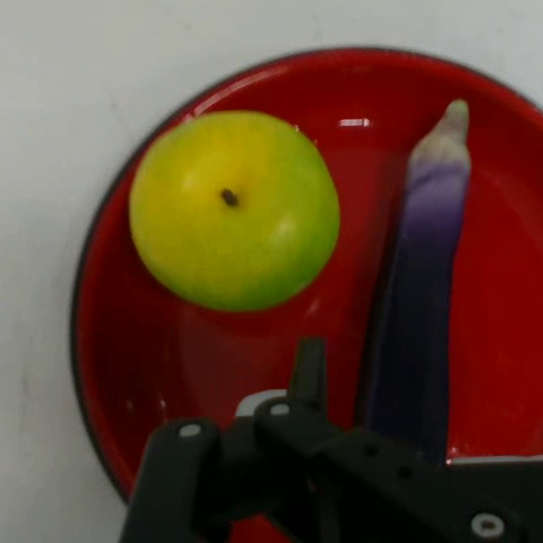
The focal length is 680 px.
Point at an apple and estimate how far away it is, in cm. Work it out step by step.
Pixel: (234, 204)
Edges: (129, 210), (338, 210)
Size in pixels = 338 − 129 = 209 px
Real size ≈ 8.0 cm
Distance = focal length × real size ÷ size in pixels = 680 × 8.0 ÷ 209 = 26.0 cm
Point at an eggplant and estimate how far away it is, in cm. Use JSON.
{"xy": [403, 395], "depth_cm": 25.9}
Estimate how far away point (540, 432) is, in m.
0.296
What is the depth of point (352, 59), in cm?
30.1
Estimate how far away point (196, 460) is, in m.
0.117
